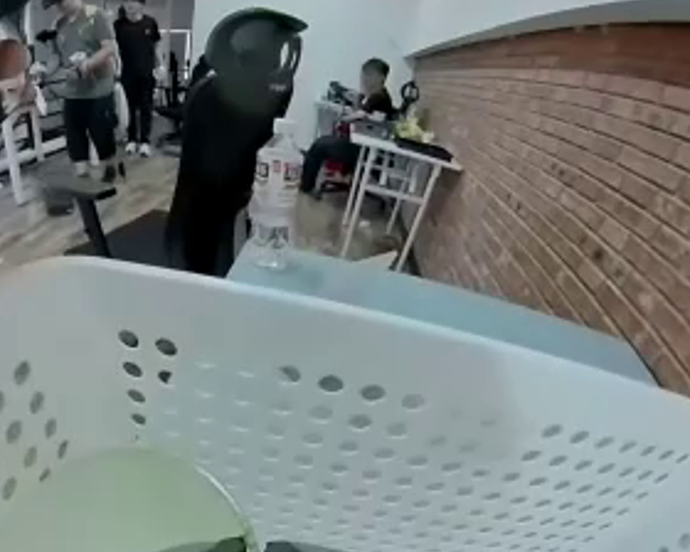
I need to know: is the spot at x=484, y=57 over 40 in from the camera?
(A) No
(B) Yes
B
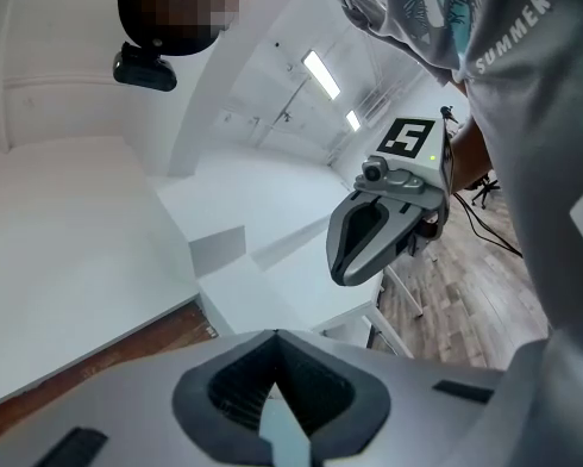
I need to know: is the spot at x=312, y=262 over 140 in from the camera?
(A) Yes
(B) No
B
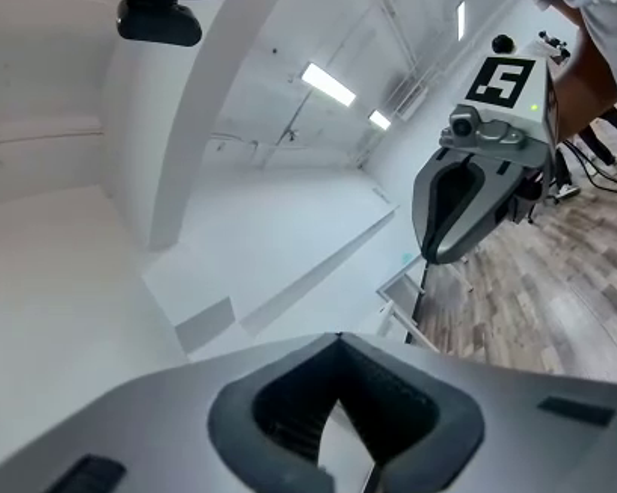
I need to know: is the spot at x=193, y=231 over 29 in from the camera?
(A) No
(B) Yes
B
